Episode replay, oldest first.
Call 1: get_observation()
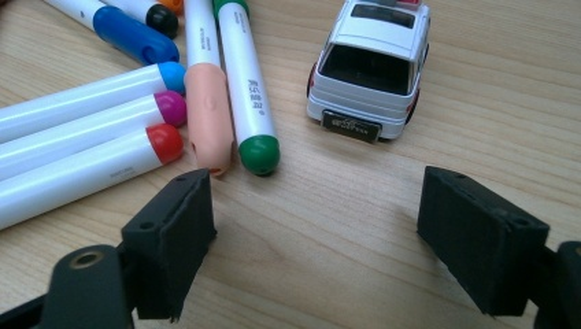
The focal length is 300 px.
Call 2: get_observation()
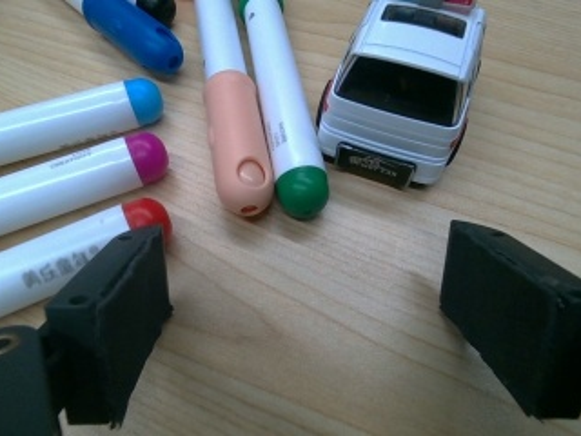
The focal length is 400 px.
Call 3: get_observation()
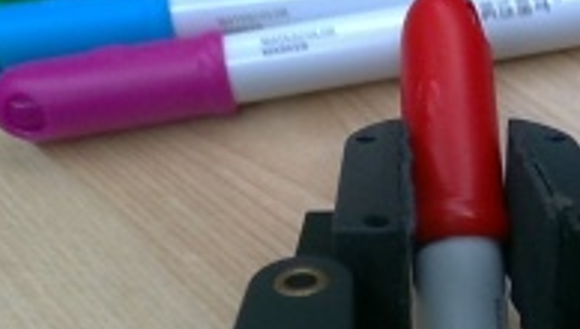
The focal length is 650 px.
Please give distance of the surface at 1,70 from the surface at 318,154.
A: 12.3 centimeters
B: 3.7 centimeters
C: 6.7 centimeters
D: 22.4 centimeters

C

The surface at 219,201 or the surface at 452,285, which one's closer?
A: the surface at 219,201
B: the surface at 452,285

B

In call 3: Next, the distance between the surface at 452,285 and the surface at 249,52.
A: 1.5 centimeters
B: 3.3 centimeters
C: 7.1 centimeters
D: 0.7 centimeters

C

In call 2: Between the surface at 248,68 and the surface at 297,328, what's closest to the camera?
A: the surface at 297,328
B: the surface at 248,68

A

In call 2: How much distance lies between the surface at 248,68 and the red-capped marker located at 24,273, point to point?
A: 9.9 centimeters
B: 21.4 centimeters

A

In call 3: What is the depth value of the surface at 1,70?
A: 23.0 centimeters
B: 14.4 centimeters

B

